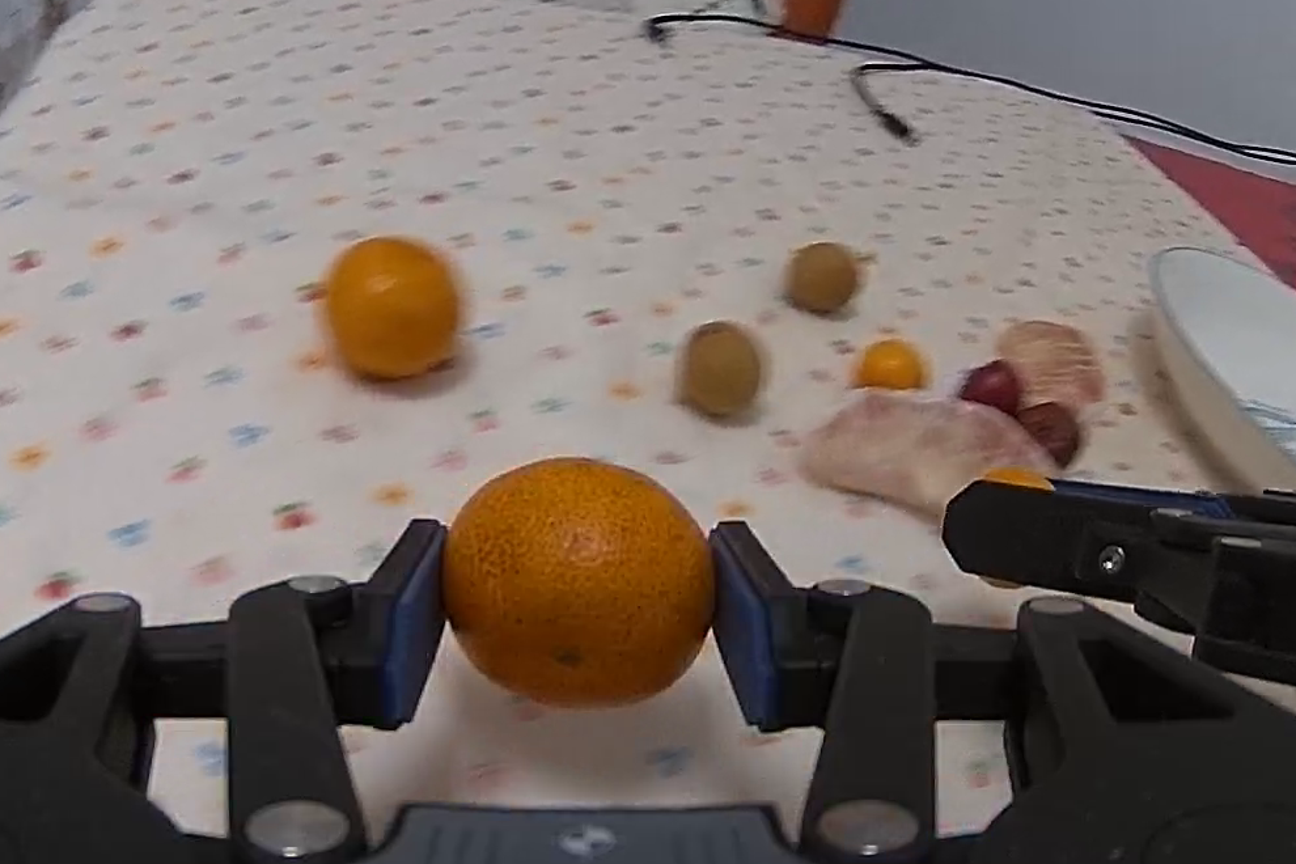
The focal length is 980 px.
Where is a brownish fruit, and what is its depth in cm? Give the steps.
Position in the image: (720, 356)
Opposite edges: (705, 415), (736, 324)
Apparent size = √((736 − 705)² + (415 − 324)²) = 96 px
Real size ≈ 2.7 cm
Depth = focal length × real size ÷ apparent size = 980 × 2.7 ÷ 96 = 27.6 cm
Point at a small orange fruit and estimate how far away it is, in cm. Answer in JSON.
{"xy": [575, 575], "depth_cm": 13.1}
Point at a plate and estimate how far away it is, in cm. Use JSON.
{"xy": [1280, 386], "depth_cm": 38.9}
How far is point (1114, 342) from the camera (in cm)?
39.2
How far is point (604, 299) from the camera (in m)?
0.316
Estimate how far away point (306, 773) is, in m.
0.067
